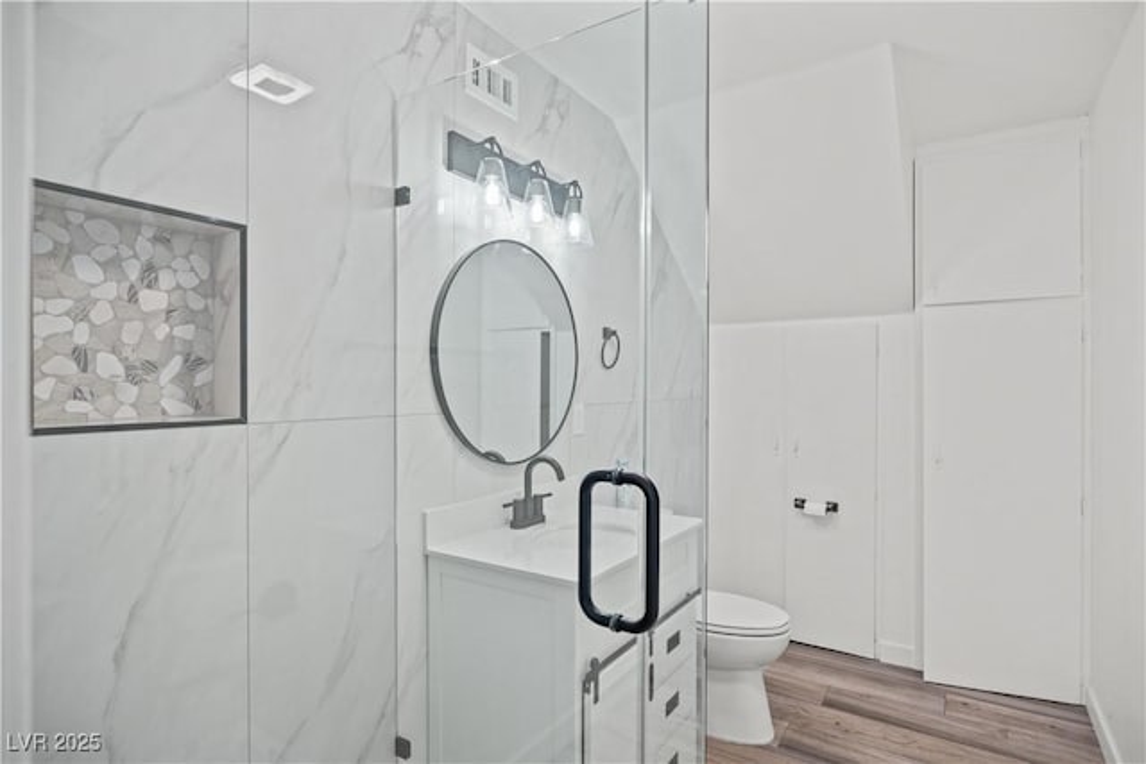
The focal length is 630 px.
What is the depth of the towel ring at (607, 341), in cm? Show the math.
Opposite edges: (610, 326), (610, 369)
Physical size: about 8.2 cm
Size in the image = 369 - 326 = 43 px
Distance = focal length * physical size / size in the image = 630 * 8.2 / 43 = 120.1 cm
